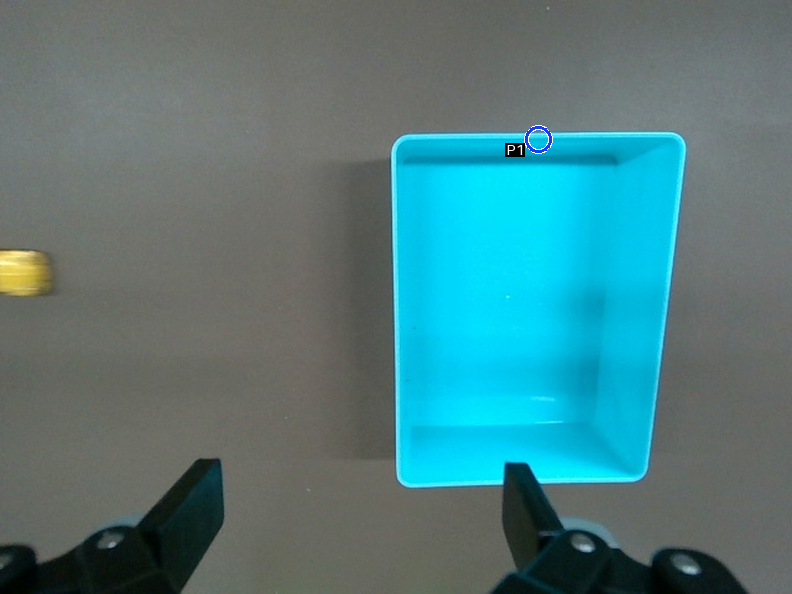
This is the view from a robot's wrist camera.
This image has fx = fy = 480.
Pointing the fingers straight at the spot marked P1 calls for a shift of 12.6 cm to the right and 16.3 cm up.
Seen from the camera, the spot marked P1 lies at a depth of 39.0 cm.
